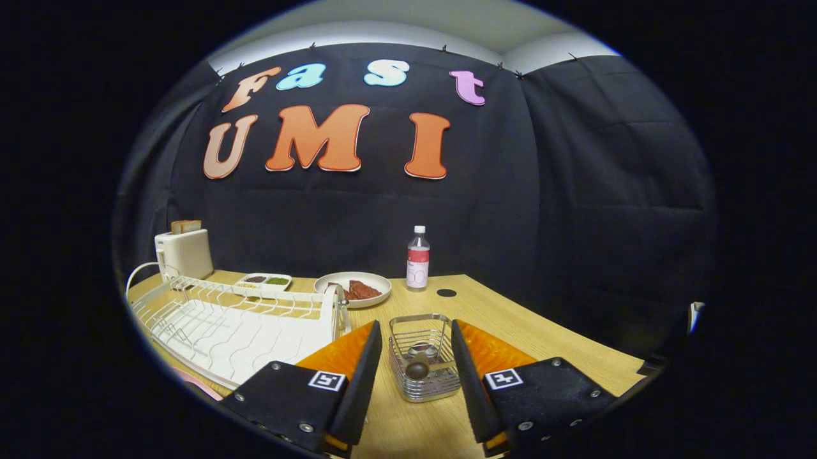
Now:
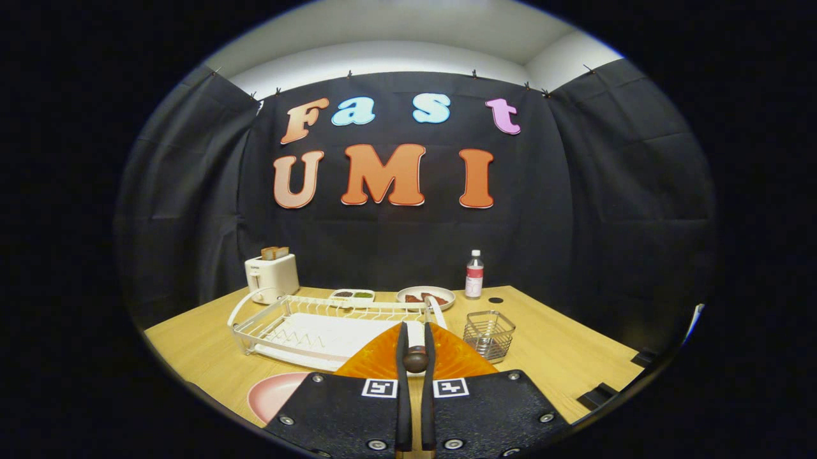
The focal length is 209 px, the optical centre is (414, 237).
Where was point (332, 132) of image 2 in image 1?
[273, 97]
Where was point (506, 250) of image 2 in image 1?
[460, 231]
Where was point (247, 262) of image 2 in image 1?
[157, 237]
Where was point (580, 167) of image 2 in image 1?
[551, 145]
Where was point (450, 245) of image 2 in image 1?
[391, 221]
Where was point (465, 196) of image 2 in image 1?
[412, 164]
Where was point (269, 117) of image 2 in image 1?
[221, 89]
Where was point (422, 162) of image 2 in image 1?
[363, 124]
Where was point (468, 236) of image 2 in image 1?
[413, 212]
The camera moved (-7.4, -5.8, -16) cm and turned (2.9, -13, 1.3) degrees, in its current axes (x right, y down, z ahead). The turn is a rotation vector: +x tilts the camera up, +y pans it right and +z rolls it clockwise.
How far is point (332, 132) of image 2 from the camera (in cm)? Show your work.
Same point in image 1: (273, 97)
Lens distortion: too large to triangulate
Estimated depth ≈ 79.7 cm
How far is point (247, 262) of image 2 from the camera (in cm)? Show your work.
Same point in image 1: (157, 237)
Lens distortion: too large to triangulate
Estimated depth ≈ 47.7 cm
